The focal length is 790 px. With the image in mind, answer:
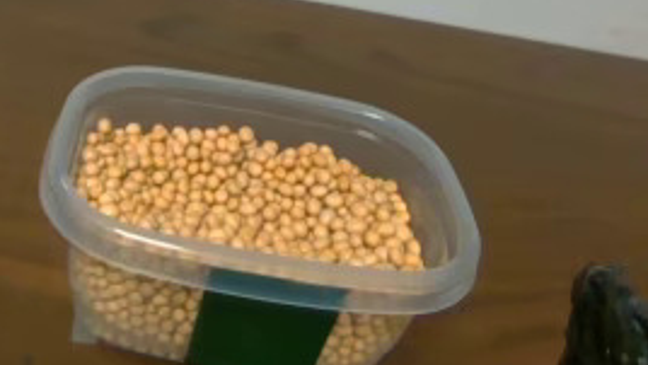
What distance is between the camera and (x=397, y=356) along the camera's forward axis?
0.342 meters

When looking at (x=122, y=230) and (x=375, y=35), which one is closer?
(x=122, y=230)

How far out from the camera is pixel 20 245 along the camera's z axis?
0.327 metres

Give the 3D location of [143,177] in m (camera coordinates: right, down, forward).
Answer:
(-0.071, -0.002, 0.304)

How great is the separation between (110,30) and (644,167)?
1.127ft

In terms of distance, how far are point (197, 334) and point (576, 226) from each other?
0.242 meters

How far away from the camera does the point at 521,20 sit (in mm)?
669

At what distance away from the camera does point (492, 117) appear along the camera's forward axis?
53.2 cm

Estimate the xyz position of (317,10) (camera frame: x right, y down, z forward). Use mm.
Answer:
(-5, -132, 605)

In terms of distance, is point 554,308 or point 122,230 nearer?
point 122,230

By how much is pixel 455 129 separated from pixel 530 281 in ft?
0.437

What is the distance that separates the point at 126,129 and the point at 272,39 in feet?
0.773

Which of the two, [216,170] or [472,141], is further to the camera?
[472,141]

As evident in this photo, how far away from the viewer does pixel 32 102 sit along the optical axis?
0.411 m

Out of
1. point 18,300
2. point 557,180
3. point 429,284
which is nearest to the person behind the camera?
point 429,284

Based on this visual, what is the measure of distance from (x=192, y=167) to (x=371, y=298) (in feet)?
0.316

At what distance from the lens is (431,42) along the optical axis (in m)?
0.611

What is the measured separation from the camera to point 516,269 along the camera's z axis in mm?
406

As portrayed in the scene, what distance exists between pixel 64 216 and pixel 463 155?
0.284 meters

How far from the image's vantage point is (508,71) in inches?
23.50

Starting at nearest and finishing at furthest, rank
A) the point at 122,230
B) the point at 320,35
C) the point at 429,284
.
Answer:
the point at 122,230 < the point at 429,284 < the point at 320,35

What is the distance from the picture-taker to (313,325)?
0.283 meters

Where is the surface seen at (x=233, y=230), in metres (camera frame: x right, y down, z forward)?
(-0.035, 0.018, 0.298)
